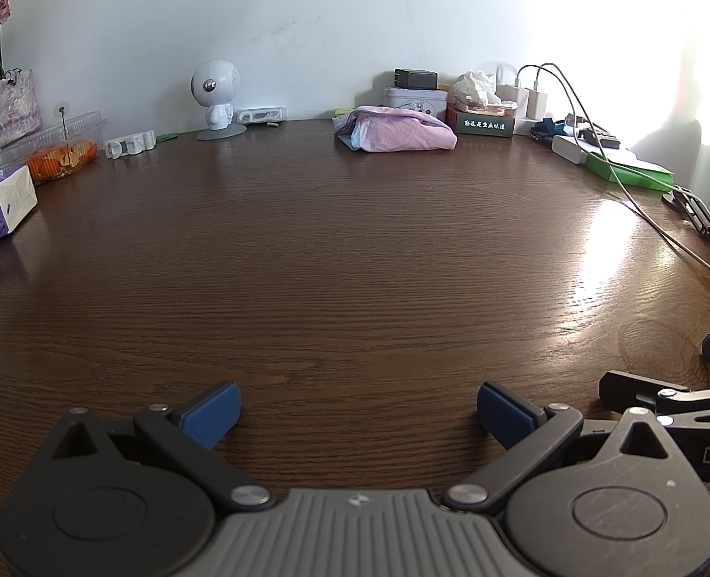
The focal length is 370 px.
In camera coordinates, the surface at [190, 131] has a depth of 0.62 meters.
In camera coordinates, the surface at [211, 343] has a depth of 0.19 meters.
In camera coordinates, the surface at [497, 326] has a depth of 0.20 meters.
In camera coordinates, the surface at [329, 35] has a depth of 0.55 meters.
In camera coordinates, the surface at [608, 73] has a depth of 0.56 meters.
In camera coordinates, the surface at [327, 441] has a depth of 0.14 meters.
Measured from the camera, the surface at [92, 331] is 0.19 meters away.
